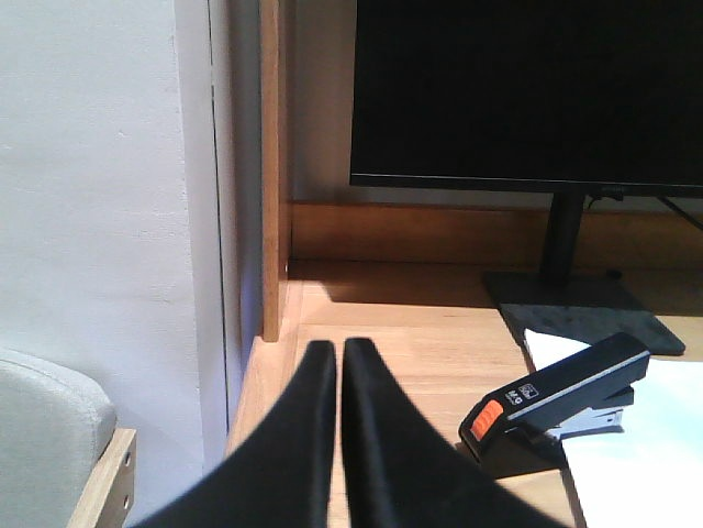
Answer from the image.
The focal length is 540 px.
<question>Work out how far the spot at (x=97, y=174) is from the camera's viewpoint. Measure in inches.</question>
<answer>I'd estimate 19.0 inches.</answer>
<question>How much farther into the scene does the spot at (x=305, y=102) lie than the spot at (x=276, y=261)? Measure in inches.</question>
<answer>The spot at (x=305, y=102) sits 7.9 inches further back.</answer>
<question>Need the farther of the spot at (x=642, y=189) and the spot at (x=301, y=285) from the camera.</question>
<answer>The spot at (x=301, y=285) is the more distant one.</answer>
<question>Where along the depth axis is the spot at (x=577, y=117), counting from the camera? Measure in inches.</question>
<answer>Roughly 20.6 inches.</answer>
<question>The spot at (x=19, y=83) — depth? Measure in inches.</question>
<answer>Approximately 17.8 inches.</answer>
